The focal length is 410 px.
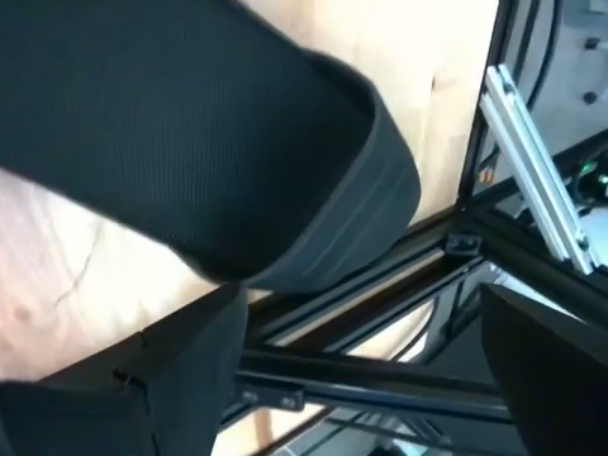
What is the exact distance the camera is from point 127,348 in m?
0.070

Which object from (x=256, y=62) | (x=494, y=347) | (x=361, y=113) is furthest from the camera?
(x=361, y=113)

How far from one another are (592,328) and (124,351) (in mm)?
85

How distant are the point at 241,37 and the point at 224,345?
11.6cm

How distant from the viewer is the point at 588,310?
0.836 feet

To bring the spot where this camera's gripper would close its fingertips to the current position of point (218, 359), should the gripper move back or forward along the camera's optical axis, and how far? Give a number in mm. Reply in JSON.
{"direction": "back", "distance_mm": 23}

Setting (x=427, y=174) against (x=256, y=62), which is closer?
(x=256, y=62)

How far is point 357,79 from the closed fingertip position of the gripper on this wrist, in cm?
10.5

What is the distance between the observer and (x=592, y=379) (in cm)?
6.2

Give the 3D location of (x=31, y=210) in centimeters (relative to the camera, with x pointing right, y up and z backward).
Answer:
(-10.6, 0.7, -16.7)

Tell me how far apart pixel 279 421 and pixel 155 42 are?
293 mm

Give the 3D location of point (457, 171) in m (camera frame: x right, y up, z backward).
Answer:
(0.128, 0.047, -0.332)

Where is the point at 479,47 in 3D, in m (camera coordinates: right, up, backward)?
(0.122, 0.125, -0.275)

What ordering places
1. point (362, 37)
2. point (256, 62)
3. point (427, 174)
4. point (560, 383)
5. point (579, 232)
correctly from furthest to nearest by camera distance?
point (427, 174), point (579, 232), point (362, 37), point (256, 62), point (560, 383)

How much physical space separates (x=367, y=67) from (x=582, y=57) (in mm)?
1874

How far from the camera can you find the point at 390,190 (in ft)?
0.628

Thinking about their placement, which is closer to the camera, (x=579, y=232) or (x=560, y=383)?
(x=560, y=383)

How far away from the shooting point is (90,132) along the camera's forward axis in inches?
5.71

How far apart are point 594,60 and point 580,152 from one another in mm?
1721

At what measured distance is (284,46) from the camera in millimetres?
165

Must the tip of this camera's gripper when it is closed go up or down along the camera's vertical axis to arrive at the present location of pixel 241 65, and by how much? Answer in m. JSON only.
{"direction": "up", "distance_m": 0.082}

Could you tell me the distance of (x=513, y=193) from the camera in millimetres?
307

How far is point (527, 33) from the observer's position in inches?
11.38

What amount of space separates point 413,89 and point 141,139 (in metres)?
0.177

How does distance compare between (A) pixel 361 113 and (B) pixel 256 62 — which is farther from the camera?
(A) pixel 361 113

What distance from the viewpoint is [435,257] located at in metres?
0.322

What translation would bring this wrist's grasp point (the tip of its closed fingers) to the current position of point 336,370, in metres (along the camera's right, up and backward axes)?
(-0.002, -0.050, -0.091)
